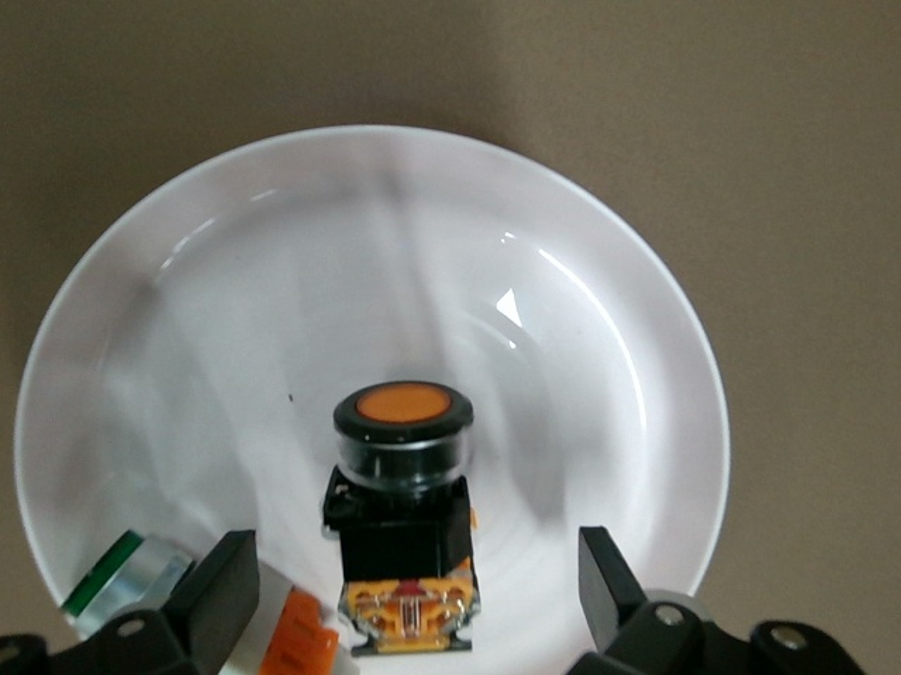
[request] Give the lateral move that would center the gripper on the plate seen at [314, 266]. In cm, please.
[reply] left: 2.5 centimetres
